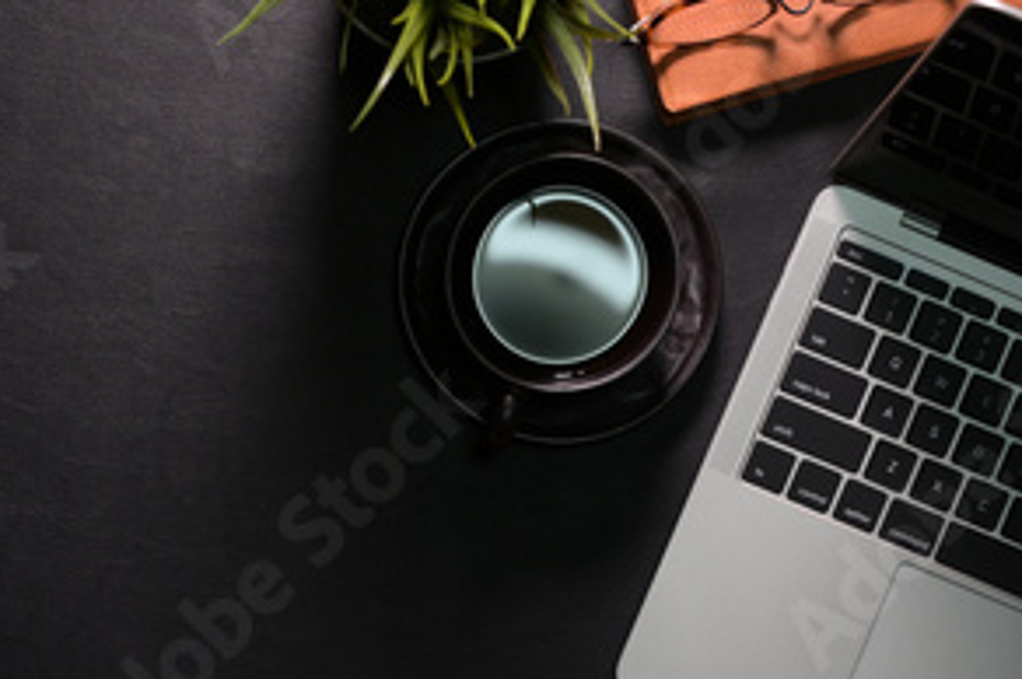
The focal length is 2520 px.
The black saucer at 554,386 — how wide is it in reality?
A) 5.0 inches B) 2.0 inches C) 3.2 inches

A

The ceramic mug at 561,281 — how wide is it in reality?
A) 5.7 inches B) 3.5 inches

B

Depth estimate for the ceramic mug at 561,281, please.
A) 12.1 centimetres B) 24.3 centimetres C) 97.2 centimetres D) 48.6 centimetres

C

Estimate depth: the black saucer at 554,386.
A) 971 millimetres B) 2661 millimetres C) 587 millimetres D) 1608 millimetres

A

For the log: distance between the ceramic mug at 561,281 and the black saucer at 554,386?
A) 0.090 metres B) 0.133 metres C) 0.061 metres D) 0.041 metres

D

